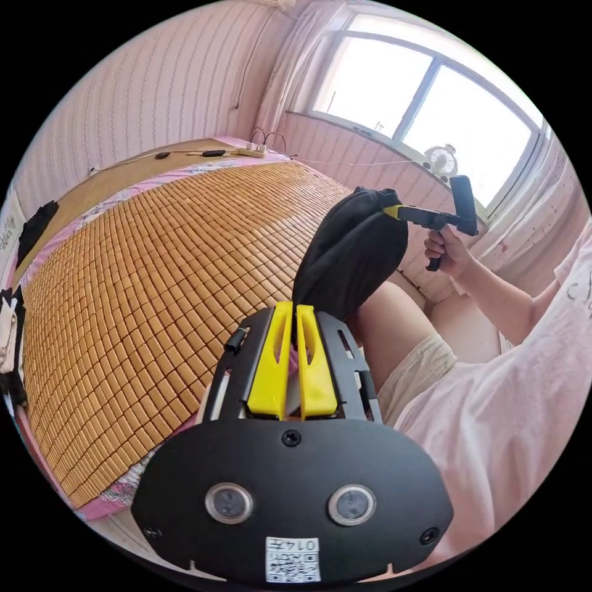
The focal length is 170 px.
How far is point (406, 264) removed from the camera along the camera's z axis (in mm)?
1488

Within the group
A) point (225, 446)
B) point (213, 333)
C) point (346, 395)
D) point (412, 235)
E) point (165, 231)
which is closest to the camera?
point (225, 446)

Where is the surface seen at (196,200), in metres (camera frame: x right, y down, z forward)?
(-0.383, -0.382, 0.519)

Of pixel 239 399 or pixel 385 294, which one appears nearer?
pixel 239 399

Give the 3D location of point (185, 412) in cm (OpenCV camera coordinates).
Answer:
(-19.6, 19.1, 22.8)

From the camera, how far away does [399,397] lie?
276mm

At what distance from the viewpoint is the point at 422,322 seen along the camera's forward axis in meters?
0.344

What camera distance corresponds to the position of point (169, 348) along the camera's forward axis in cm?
27.6

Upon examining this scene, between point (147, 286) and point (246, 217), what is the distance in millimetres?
375

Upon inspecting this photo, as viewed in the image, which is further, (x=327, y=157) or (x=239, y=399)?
(x=327, y=157)

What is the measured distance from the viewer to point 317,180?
34.81 inches

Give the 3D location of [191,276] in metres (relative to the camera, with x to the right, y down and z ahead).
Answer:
(-0.255, -0.062, 0.367)

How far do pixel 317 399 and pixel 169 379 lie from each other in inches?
12.63

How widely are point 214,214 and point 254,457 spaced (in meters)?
0.635

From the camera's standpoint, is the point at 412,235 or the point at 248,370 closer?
the point at 248,370

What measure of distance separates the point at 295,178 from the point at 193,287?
0.836m

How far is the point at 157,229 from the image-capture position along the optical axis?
0.410m

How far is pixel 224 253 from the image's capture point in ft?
1.392

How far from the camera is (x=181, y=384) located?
0.823ft

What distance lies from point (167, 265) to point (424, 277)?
1902 millimetres

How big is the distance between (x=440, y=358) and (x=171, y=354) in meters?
0.528

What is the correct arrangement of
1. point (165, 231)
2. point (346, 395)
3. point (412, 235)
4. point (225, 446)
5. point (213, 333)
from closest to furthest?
point (225, 446)
point (346, 395)
point (213, 333)
point (165, 231)
point (412, 235)

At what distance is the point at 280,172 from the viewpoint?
81.9cm
